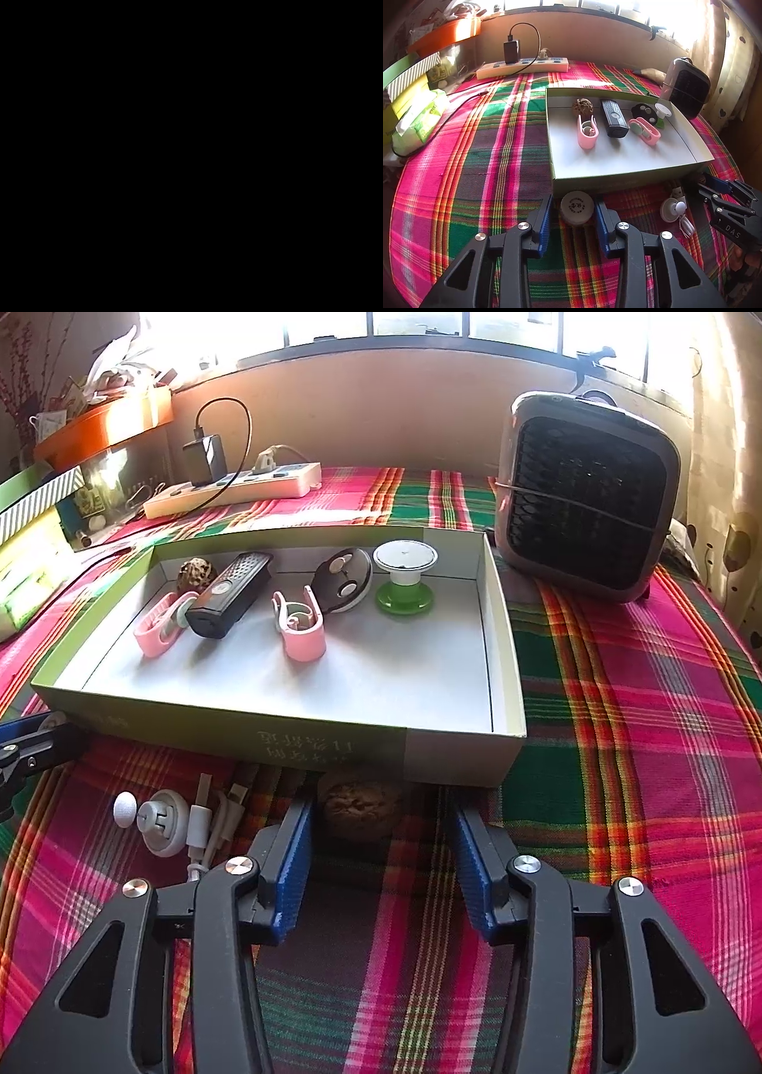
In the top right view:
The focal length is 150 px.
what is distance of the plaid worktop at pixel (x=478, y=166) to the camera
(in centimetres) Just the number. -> 14.2
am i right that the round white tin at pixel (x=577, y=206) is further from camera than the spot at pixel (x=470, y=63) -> no
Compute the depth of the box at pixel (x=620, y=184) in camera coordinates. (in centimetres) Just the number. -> 12.5
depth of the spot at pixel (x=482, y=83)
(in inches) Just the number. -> 10.8
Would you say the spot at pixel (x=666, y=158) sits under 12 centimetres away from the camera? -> no
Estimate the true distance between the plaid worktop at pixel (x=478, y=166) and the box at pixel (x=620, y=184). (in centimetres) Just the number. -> 15.2
